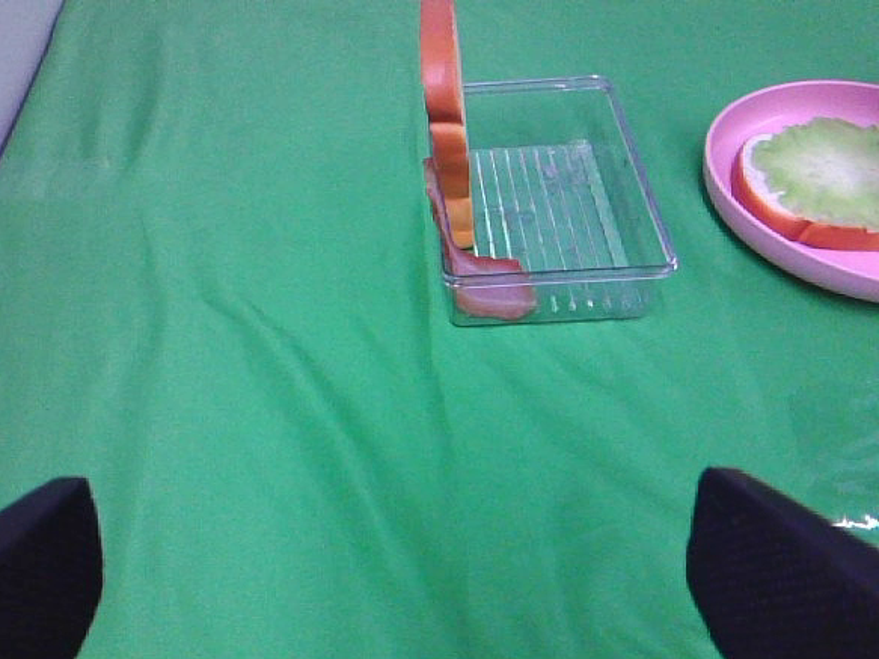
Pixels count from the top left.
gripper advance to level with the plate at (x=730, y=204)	0.372 metres.
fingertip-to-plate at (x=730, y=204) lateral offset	0.221 metres to the right.
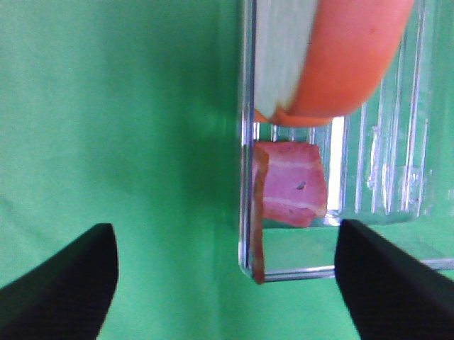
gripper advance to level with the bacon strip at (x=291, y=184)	0.084 metres.
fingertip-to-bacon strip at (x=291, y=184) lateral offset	0.040 metres to the right.
